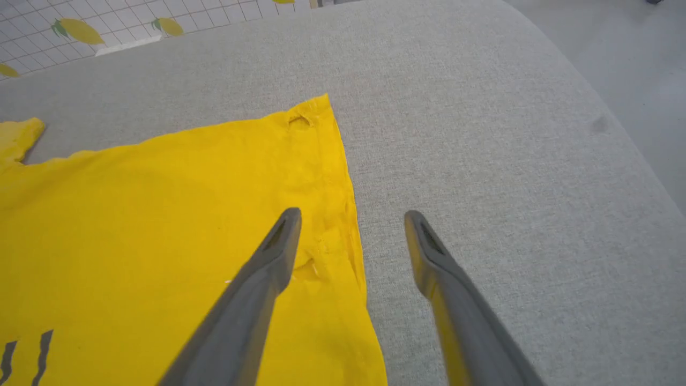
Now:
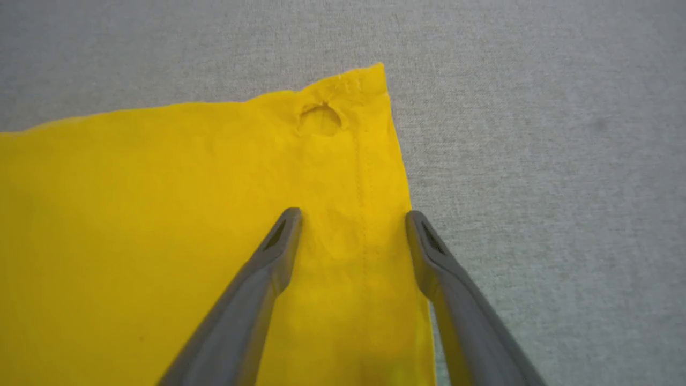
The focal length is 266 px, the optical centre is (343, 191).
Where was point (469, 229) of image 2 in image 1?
[375, 165]
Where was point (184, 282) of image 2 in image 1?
[237, 204]
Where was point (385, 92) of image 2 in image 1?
[332, 108]
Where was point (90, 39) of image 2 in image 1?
[163, 94]
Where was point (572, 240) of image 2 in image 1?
[427, 166]
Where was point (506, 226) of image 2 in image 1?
[393, 163]
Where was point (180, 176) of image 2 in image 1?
[230, 157]
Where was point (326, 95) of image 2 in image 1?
[301, 111]
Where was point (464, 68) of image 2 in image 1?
[374, 92]
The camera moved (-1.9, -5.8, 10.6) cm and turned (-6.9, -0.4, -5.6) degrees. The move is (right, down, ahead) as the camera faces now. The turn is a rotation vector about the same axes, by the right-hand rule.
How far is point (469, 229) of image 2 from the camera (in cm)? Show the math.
Same point in image 1: (375, 165)
Lens distortion: small
With the camera's turn undone = (375, 165) rotated by (6.9, 0.4, 5.6) degrees = (382, 136)
Disparity in y = 136 - 229 = -93 px
Pixels from centre = 136 - 191 = -55 px
Depth = (focal length * move down - pixels from centre * move ahead) / disparity = (266 * (-5.8) - (-55) * 10.6) / (-93) = (-1542.8 - (-583)) / (-93) = -959.8 / (-93) = 10.3 cm
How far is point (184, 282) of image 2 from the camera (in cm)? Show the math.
Same point in image 1: (237, 204)
Lens distortion: small
With the camera's turn undone = (237, 204) rotated by (6.9, 0.4, 5.6) degrees = (240, 162)
Disparity in y = 162 - 282 = -120 px
Pixels from centre = 162 - 191 = -29 px
Depth = (focal length * move down - pixels from centre * move ahead) / disparity = (266 * (-5.8) - (-29) * 10.6) / (-120) = (-1542.8 - (-307.4)) / (-120) = -1235.4 / (-120) = 10.3 cm
